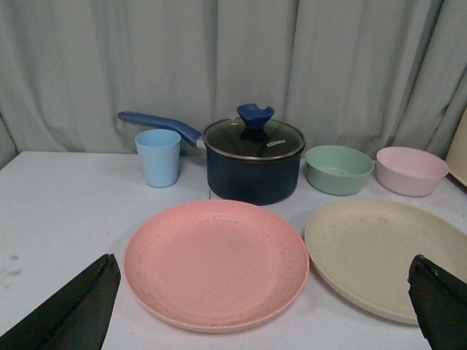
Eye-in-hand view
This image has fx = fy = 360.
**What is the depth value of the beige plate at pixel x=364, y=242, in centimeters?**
50.2

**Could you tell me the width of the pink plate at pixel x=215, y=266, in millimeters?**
221

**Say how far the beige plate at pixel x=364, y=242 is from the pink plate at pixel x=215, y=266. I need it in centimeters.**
21.3

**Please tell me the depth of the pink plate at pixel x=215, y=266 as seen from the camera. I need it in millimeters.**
464

